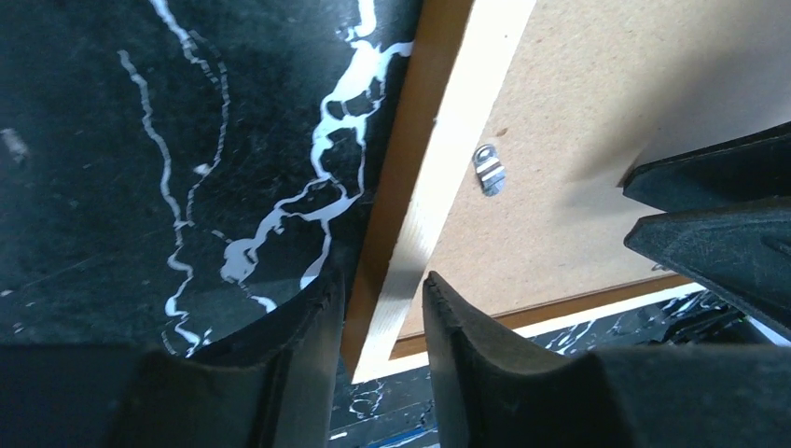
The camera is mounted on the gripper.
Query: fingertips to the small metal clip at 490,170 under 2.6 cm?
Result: no
